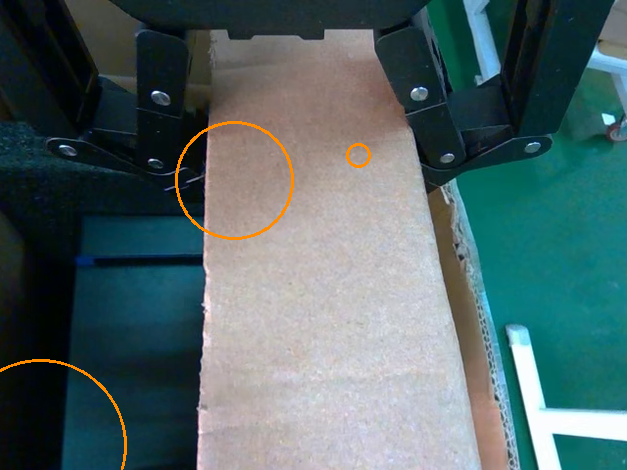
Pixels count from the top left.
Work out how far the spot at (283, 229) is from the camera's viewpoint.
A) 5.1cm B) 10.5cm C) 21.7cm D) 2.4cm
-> B)
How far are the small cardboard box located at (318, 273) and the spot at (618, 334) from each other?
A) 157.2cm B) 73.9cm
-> A)
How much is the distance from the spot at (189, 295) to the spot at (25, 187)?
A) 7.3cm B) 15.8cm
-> B)
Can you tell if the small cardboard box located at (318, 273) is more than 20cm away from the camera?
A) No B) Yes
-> A)
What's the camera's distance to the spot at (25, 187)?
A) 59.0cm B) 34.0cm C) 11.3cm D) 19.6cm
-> B)
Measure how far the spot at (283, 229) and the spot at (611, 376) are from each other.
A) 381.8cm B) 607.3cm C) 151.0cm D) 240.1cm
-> C)
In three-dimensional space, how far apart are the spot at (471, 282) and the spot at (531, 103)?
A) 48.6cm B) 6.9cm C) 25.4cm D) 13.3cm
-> D)
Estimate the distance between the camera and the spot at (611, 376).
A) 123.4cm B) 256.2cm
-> A)
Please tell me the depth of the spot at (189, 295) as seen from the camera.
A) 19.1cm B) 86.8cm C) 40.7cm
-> C)
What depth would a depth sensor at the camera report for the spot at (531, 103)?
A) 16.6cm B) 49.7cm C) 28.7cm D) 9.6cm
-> D)
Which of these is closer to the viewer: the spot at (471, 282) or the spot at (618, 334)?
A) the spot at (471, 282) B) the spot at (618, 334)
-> A)
